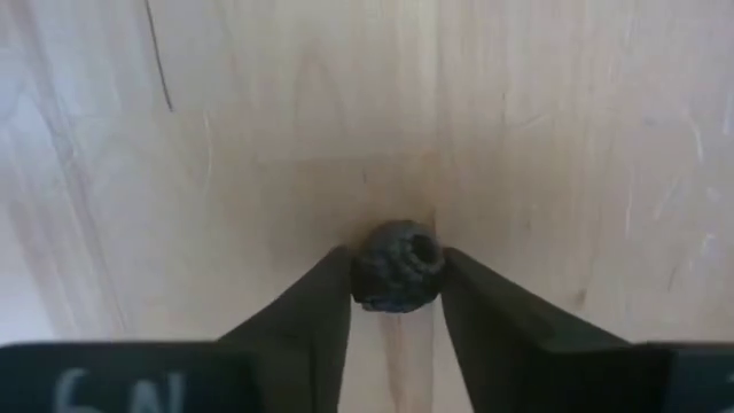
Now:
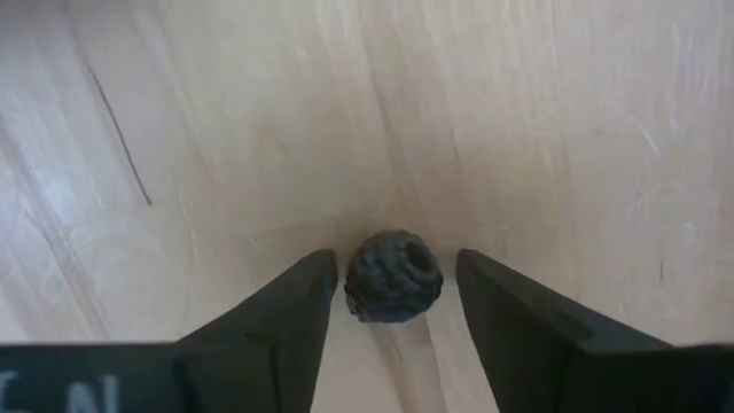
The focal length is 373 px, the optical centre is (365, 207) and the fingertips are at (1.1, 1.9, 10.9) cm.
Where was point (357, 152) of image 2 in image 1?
[404, 94]
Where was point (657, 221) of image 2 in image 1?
[682, 226]
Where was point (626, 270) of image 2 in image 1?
[638, 271]
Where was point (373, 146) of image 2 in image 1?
[421, 91]
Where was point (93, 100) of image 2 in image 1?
out of view
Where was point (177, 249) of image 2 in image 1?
[192, 165]
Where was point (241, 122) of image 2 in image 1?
[287, 35]
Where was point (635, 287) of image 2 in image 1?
[642, 289]
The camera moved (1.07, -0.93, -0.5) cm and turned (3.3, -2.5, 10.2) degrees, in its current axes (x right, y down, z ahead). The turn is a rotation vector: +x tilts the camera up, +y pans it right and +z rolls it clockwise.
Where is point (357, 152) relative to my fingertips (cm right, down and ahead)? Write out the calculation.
In image 1: (404, 94)
Lens distortion: small
Corrected for the turn = (404, 94) rotated by (-3.3, 2.5, -10.2) degrees = (401, 110)
Disparity in x = 401 - 357 = 44 px
Pixels from centre = 401 - 365 = 36 px
Depth = (focal length * move right - pixels from centre * move ahead) / disparity = (373 * 1.07 - 36 * (-0.5)) / 44 = (399.11 - (-18)) / 44 = 417.11 / 44 = 9.5 cm
Right of the camera = (x - centre x) * depth / focal length = (357 - 365) * 9.5 / 373 = -0.2 cm
Down from the camera = (y - centre y) * depth / focal length = (152 - 207) * 9.5 / 373 = -1.4 cm
From the fingertips = (right, down, depth) - fingertips = (-0.2, -1.4, 9.5) - (1.1, 1.9, 10.9) = (-1.3, -3.3, -1.4) cm
If I closed now, would that point be between the fingertips? no
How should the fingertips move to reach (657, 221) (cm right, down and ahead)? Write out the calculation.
In image 1: (682, 226)
Lens distortion: small
Corrected for the turn = (682, 226) rotated by (-3.3, 2.5, -10.2) degrees = (711, 188)
Disparity in x = 711 - 657 = 54 px
Pixels from centre = 711 - 365 = 346 px
Depth = (focal length * move right - pixels from centre * move ahead) / disparity = (373 * 1.07 - 346 * (-0.5)) / 54 = (399.11 - (-173)) / 54 = 572.11 / 54 = 10.6 cm
Right of the camera = (x - centre x) * depth / focal length = (657 - 365) * 10.6 / 373 = 8.3 cm
Down from the camera = (y - centre y) * depth / focal length = (221 - 207) * 10.6 / 373 = 0.4 cm
From the fingertips = (right, down, depth) - fingertips = (8.3, 0.4, 10.6) - (1.1, 1.9, 10.9) = (7.2, -1.5, -0.3) cm
If I closed now, would that point be between the fingertips? no
